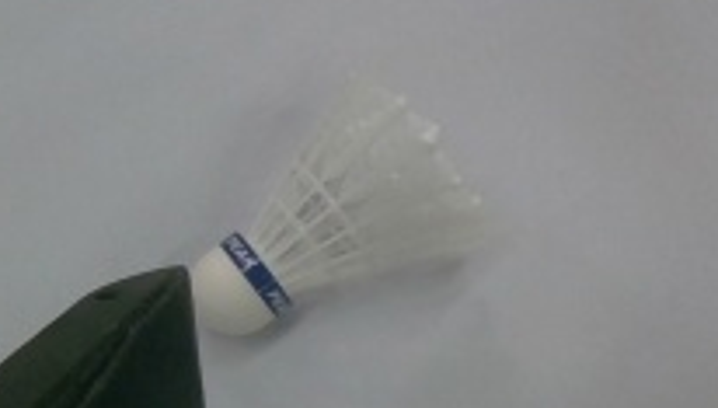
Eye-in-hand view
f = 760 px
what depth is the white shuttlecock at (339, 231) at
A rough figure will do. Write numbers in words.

twenty centimetres

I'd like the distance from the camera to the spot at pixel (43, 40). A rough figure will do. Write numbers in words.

twenty-six centimetres

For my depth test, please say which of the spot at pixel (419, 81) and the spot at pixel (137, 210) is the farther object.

the spot at pixel (419, 81)

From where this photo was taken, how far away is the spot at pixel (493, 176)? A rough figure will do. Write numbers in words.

twenty-six centimetres

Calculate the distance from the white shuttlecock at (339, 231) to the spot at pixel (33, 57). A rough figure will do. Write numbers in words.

twelve centimetres

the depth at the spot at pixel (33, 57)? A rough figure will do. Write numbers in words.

twenty-five centimetres

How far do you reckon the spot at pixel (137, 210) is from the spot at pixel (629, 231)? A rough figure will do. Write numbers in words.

sixteen centimetres

